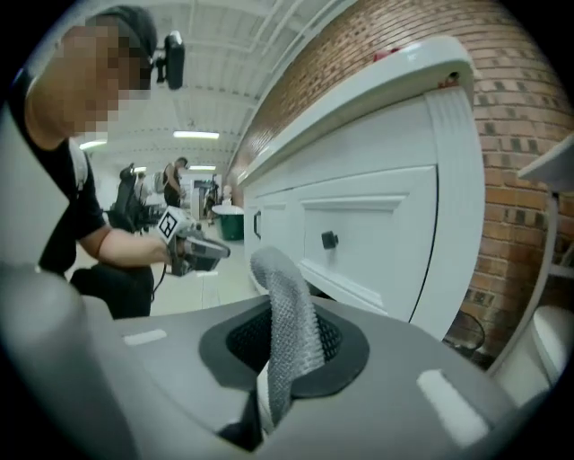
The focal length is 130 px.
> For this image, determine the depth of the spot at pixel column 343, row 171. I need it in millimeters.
204 mm
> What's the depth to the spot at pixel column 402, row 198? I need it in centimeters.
12.8 cm
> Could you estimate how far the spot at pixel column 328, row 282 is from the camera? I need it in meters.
0.247 m
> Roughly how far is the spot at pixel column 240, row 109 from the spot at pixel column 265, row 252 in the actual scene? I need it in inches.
146.3 in
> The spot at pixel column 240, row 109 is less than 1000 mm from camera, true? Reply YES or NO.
NO
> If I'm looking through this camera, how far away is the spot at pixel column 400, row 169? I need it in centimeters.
12.6 cm
